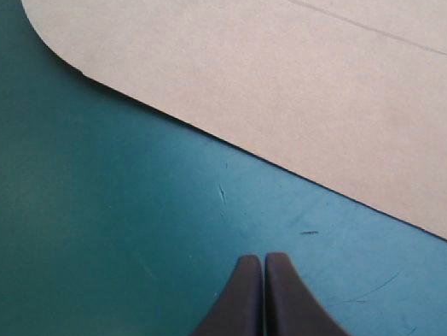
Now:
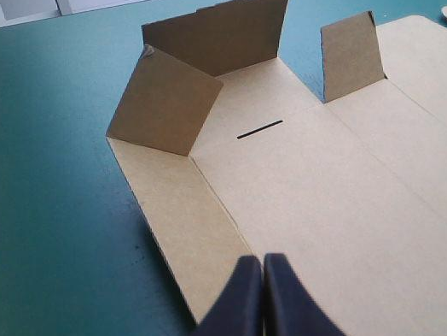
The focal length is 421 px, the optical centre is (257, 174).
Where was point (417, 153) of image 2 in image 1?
out of view
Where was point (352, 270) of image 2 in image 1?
[444, 12]
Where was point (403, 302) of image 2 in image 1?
out of view
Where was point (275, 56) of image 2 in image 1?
out of view
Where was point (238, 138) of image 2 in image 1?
out of view
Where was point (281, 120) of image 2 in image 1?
out of view
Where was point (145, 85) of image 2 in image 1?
out of view
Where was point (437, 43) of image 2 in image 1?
out of view
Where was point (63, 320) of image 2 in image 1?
[54, 99]
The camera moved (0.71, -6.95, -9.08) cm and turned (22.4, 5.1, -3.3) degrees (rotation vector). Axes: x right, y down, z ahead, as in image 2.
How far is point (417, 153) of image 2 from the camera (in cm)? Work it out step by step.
In image 1: out of view, so can't triangulate
Depth by eye ≈ 47.4 cm
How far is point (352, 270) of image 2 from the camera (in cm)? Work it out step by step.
In image 1: (444, 12)
Lens distortion: small
Without the rotation = (444, 12) rotated by (-22.4, -5.1, 3.3) degrees = (394, 195)
Disparity in y = 195 - 270 = -75 px
Pixels from centre = 195 - 174 = 21 px
Depth = (focal length * move down - pixels from centre * move ahead) / disparity = (421 * (-6.95) - 21 * (-9.08)) / (-75) = (-2925.95 - (-190.68)) / (-75) = -2735.27 / (-75) = 36.5 cm
